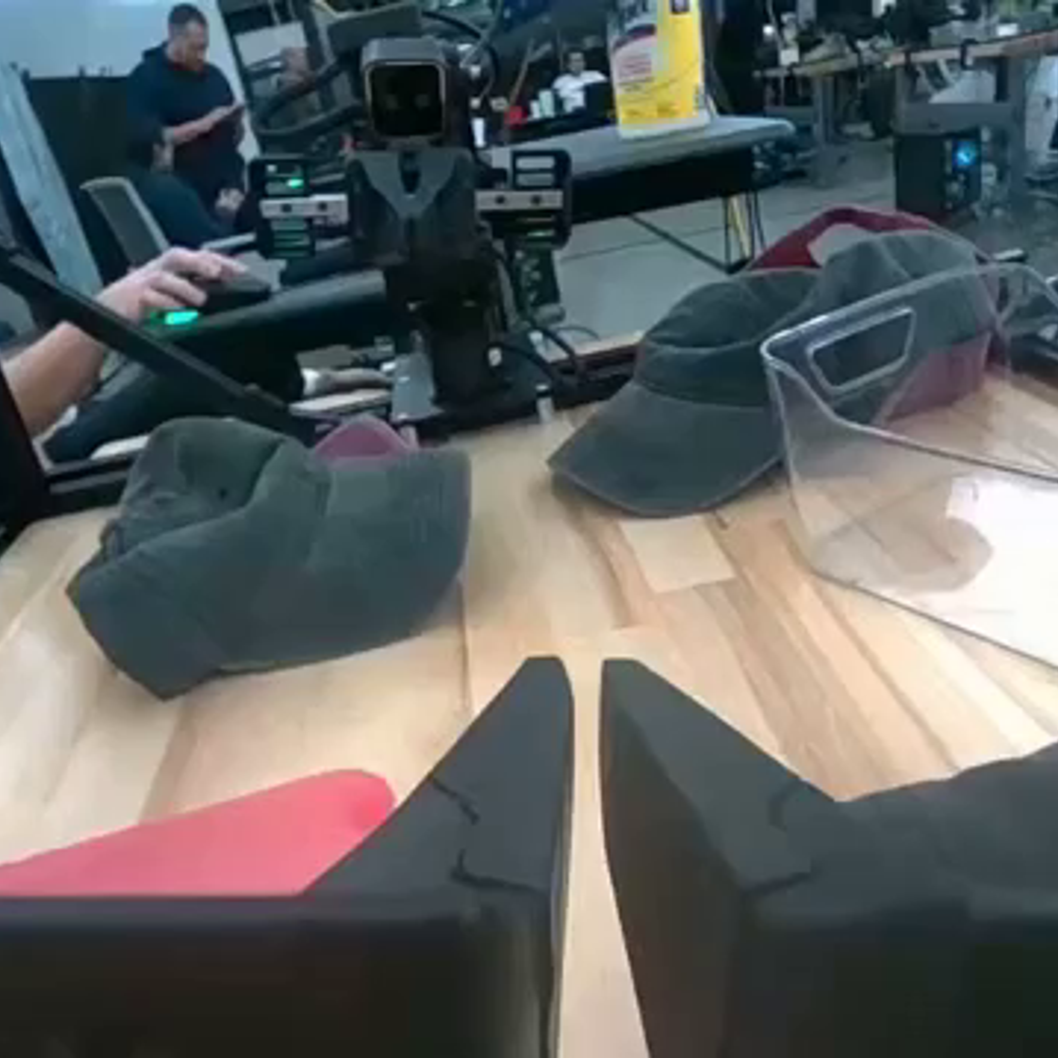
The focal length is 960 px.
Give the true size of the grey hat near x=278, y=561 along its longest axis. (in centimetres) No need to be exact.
Best guess, 18 centimeters.
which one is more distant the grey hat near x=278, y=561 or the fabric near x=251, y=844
The grey hat, it's more distant.
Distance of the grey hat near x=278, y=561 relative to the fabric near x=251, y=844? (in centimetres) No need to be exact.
My estimate is 22 centimeters.
